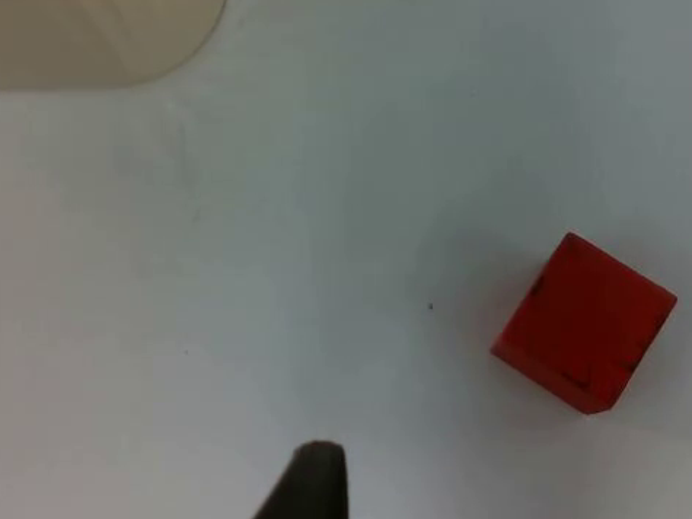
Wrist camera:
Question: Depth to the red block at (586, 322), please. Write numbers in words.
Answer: thirty-three centimetres

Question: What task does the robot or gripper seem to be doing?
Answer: Possibly reaching to pick up a block

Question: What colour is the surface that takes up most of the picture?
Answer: Pale grey or white

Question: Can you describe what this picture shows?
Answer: A red block sits on a pale, lightly marked surface, with part of a beige rounded object at the top left and a blurry dark tip at the bottom edge.

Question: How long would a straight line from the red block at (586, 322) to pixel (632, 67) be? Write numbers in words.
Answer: fifteen centimetres

